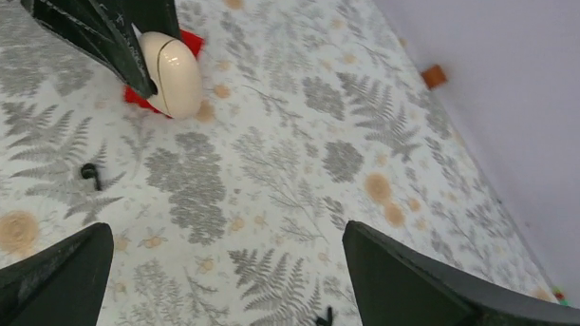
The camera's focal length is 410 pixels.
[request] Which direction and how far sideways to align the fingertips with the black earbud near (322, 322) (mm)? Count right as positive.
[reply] +103
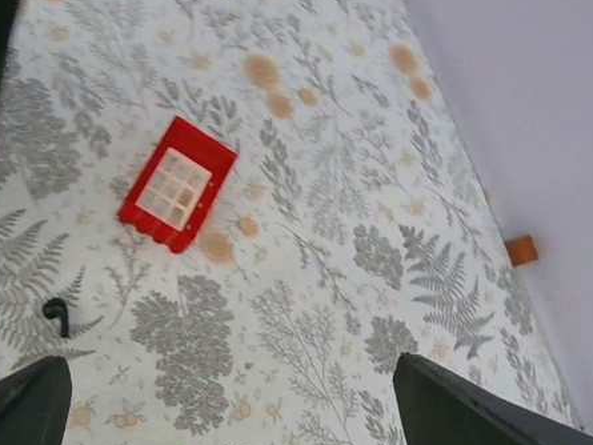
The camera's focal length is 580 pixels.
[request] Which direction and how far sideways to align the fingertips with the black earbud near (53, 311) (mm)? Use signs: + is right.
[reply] -134
